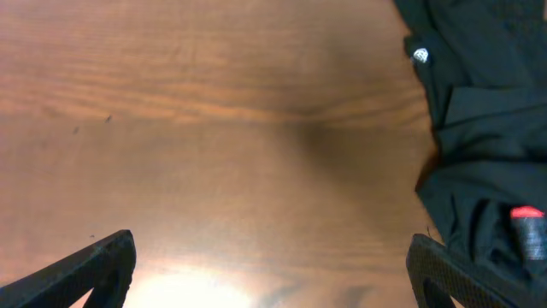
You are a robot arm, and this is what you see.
Which sideways direction should the gripper take to stay clear of the black garment near column 479, row 38?
(1) right
(2) left
-> (2)
In image terms, is the needed movement of the small pale round logo near column 420, row 55 to the left or to the right to align it with the gripper?
(1) right
(2) left
-> (2)
Quick check: if the gripper pushes 70 cm straight ahead, do the fingertips stop short of the black garment near column 479, row 38?
(1) Yes
(2) No
-> (2)
